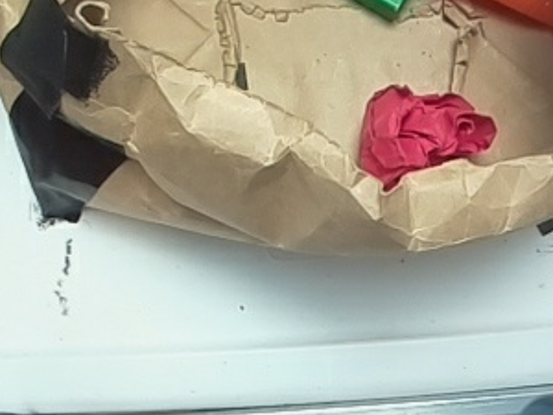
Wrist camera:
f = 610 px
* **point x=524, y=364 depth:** 294 mm
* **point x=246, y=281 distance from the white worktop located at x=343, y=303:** 49 mm
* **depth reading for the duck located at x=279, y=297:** duck not visible
